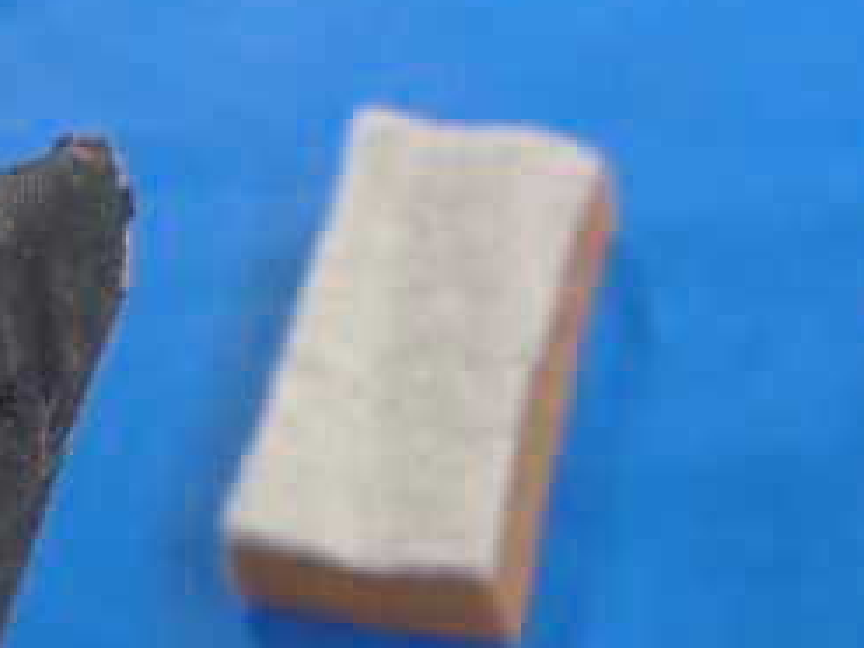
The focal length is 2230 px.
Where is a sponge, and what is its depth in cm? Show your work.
Pixel: (425, 369)
Edge pixels: (360, 626), (473, 127)
Size in pixels = sqrt((473 - 360)**2 + (626 - 127)**2) = 512 px
Physical size ~ 10.9 cm
Distance from the camera = focal length * physical size / size in pixels = 2230 * 10.9 / 512 = 47.5 cm
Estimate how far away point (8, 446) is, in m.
0.143
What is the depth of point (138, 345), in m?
0.494
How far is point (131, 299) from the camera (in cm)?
50.2
